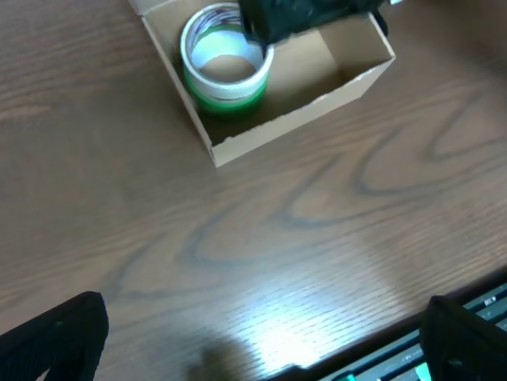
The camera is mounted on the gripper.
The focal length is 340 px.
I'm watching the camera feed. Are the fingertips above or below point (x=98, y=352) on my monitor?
The fingertips appear above point (x=98, y=352) in the photo.
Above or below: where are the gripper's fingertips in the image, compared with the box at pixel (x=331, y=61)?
The gripper's fingertips appear below the box at pixel (x=331, y=61) in the image.
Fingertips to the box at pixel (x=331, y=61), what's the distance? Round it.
About 38 cm from the box.
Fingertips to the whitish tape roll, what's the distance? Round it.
About 34 cm from the whitish tape roll.
